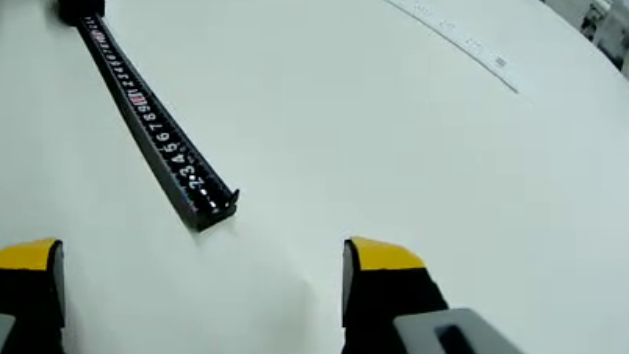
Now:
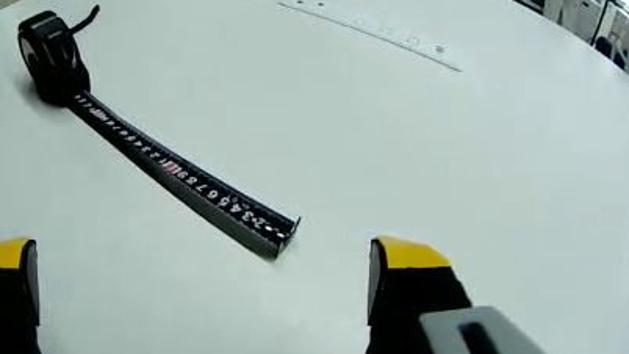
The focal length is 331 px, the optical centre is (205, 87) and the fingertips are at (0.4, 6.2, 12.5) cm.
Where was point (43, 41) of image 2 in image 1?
out of view
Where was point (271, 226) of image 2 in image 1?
[206, 190]
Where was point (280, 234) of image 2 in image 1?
[213, 203]
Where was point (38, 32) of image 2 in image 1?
out of view
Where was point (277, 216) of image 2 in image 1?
[217, 181]
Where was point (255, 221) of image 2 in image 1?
[192, 179]
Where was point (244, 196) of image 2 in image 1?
[194, 149]
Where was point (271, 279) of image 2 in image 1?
[191, 253]
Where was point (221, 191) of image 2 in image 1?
[173, 136]
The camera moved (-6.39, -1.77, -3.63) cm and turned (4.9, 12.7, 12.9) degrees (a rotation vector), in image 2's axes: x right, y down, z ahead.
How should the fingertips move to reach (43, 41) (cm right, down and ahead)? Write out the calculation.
Match in image 1: out of view, so can't triangulate
Estimated depth ≈ 29.0 cm
Right of the camera ≈ -15.7 cm
Down from the camera ≈ -4.4 cm
From the fingertips = (right, down, depth) − fingertips = (-15.7, -4.4, 29.0) − (0.4, 6.2, 12.5) = (-16.1, -10.6, 16.5) cm
Is that point where the fingertips would close? no
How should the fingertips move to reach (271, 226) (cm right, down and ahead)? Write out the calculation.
Match in image 1: (206, 190)
Lens distortion: small
Corrected for the turn = (206, 190) rotated by (-4.9, -12.7, -12.9) degrees = (159, 229)
Parallax in x = 159 − 271 = -112 px
Pixels from centre = 159 − 205 = -46 px
Depth = (focal length × move right − pixels from centre × move ahead) / parallax = (331 × (-6.39) − (-46) × (-3.63)) / (-112) = (-2115.09 − 166.98) / (-112) = -2282.07 / (-112) = 20.4 cm
Right of the camera ≈ 4.4 cm
Down from the camera ≈ 9.2 cm
From the fingertips = (right, down, depth) − fingertips = (4.4, 9.2, 20.4) − (0.4, 6.2, 12.5) = (4.0, 3.0, 7.9) cm
Is that point where the fingertips would close? no
